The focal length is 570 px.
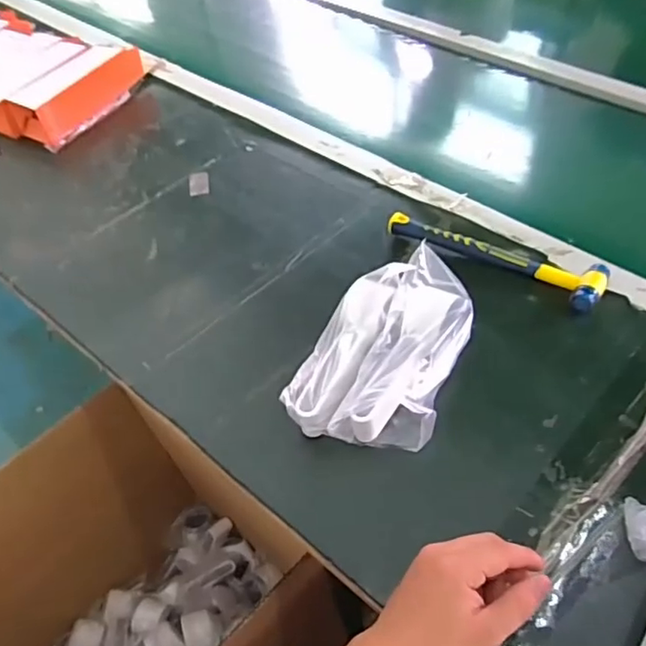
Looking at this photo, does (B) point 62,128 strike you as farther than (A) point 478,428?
Yes

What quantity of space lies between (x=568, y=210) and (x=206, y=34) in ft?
4.177

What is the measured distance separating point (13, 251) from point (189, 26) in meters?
1.549

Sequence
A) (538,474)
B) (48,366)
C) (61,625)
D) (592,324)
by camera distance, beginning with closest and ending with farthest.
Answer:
(538,474)
(592,324)
(61,625)
(48,366)

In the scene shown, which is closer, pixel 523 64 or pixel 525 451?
pixel 525 451

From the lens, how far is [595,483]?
0.453 metres

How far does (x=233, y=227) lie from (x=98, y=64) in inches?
15.27

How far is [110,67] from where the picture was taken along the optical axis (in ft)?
3.135

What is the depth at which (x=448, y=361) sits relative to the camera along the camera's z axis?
1.661 ft

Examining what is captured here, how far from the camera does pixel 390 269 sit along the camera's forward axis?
541mm

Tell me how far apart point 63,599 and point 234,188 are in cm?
71.5

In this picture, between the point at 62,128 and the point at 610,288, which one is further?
the point at 62,128

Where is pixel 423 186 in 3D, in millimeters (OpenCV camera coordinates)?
(129, -158, 750)

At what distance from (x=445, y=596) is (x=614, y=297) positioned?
38.2cm

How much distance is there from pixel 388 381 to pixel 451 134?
1900 mm

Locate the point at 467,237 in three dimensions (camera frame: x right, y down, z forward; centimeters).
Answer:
(16.0, -8.4, 64.2)

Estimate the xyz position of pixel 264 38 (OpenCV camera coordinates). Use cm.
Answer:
(-18.7, -92.4, 216.9)

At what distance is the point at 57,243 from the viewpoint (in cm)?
75.4

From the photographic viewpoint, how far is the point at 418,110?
2259mm

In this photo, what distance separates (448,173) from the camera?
2.122 m

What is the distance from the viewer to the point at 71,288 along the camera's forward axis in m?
0.709

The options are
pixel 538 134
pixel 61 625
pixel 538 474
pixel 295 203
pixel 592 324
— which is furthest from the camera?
pixel 538 134

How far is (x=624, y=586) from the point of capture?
393 millimetres
